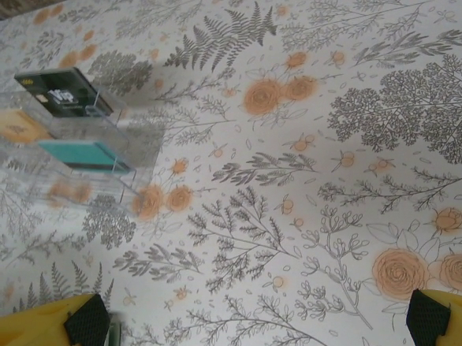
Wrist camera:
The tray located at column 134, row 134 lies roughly 34.7 cm from the fingertips.
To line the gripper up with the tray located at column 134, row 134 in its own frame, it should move 15.0 cm to the left and 3.0 cm down.
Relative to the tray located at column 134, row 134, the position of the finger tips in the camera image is lower.
